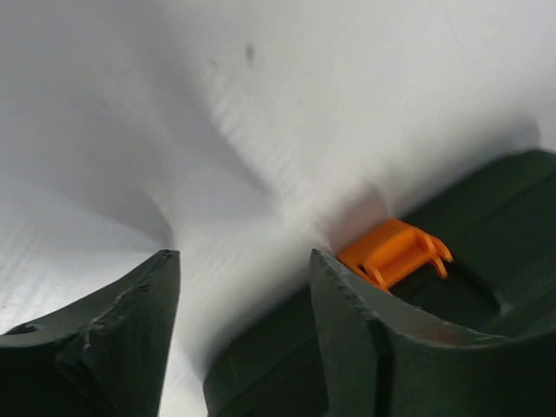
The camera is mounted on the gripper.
Q1. Going by depth from the camera, is the surface at (377, 198) the nearer one relative to the surface at (148, 58)?
A1. Nope.

Q2. I'd like the distance from the camera to the surface at (440, 43). Roughly is fine.
A2. 171 mm.

Q3. Of the surface at (481, 79) and the surface at (234, 144), which sits deeper in the scene?
A3. The surface at (481, 79).

